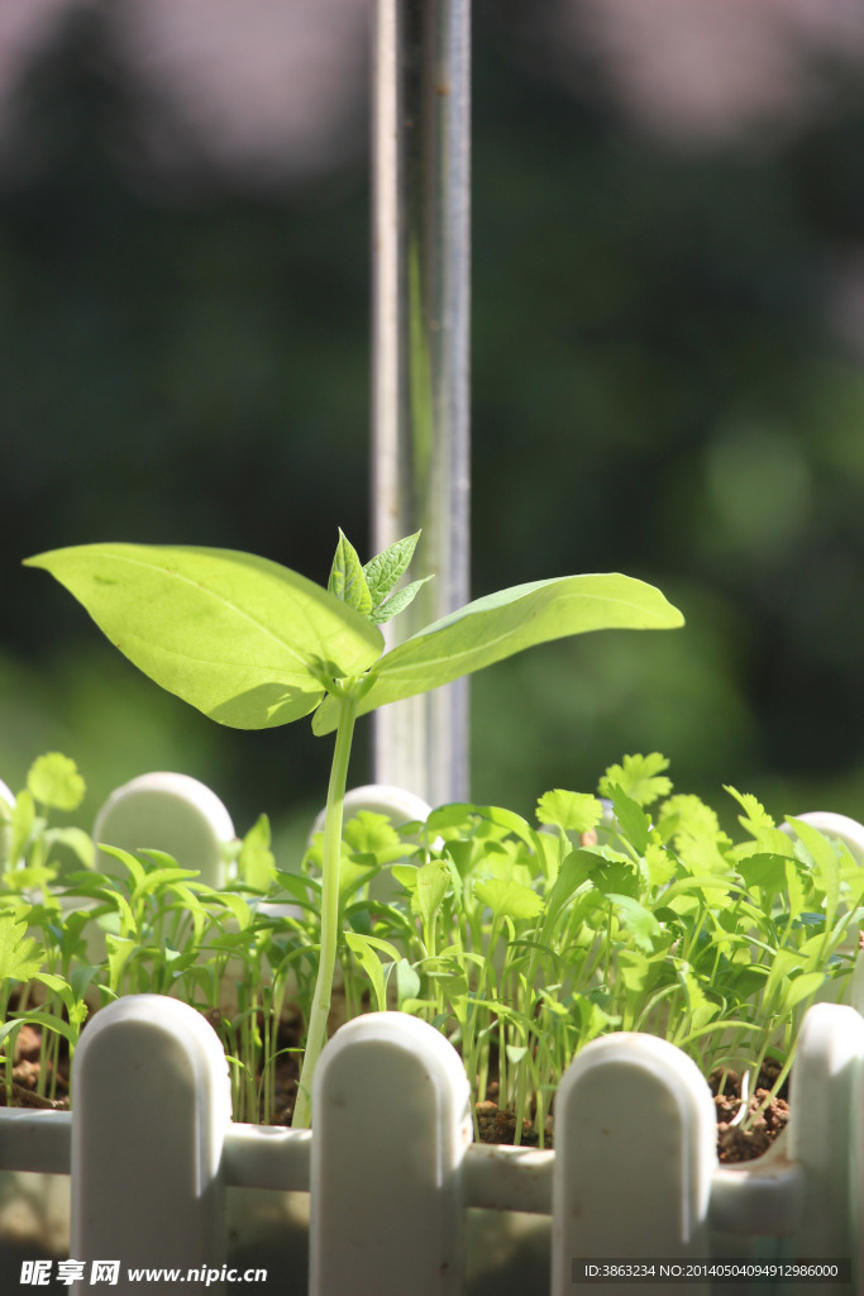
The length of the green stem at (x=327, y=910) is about 7.1 centimeters.
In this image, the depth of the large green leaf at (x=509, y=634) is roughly 27.0 centimeters.
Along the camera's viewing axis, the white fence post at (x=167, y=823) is 35.9 centimeters out.
